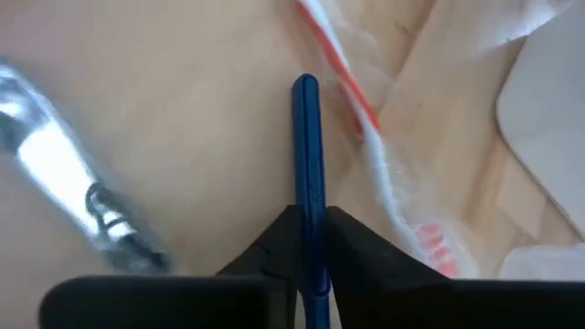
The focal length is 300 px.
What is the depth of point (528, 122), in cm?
17.4
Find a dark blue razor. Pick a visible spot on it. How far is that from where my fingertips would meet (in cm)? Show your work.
Where the fingertips would meet: pixel (319, 216), depth ≈ 10.9 cm
Dark blue razor: pixel (307, 156), depth ≈ 11.1 cm
Ahead = object depth - fingertip depth = 11.1 - 10.9 = 0.2 cm
Right of the fingertips ≈ -0.4 cm
Down from the fingertips ≈ -2.2 cm
Distance = sqrt(ahead^2 + right^2 + down^2) = sqrt(0.2^2 + (-0.4)^2 + (-2.2)^2) = 2.2 cm
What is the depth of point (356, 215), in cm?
12.7
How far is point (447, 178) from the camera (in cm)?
15.5
